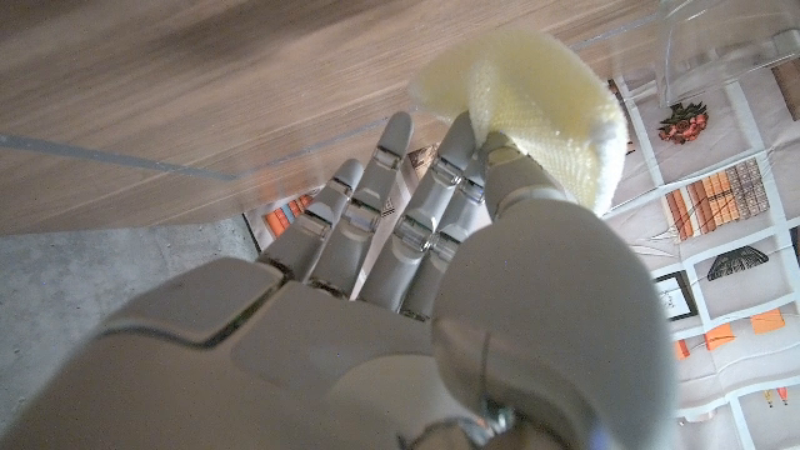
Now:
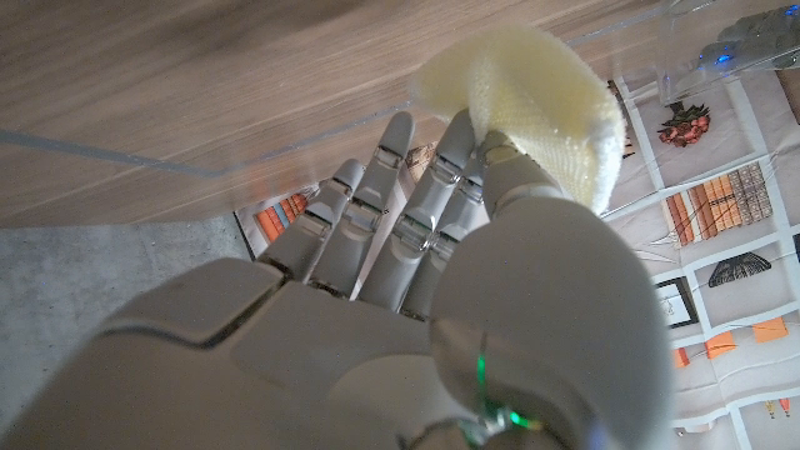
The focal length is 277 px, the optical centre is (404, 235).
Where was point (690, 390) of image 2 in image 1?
[690, 381]
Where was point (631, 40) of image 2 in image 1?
[631, 43]
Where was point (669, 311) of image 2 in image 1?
[669, 304]
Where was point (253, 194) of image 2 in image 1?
[262, 196]
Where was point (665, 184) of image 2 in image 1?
[665, 180]
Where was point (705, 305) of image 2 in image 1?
[704, 298]
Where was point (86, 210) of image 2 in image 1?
[110, 214]
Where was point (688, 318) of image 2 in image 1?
[687, 310]
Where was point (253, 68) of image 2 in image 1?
[280, 80]
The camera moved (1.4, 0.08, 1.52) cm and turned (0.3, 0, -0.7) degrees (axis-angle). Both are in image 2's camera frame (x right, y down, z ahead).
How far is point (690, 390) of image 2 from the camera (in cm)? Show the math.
In image 1: (690, 381)
Lens distortion: small, but non-square pixels can throw off triangulation
Depth by eye ≈ 60.5 cm
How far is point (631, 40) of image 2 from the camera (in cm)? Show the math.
In image 1: (631, 43)
Lens distortion: small, but non-square pixels can throw off triangulation
Depth by eye ≈ 39.2 cm
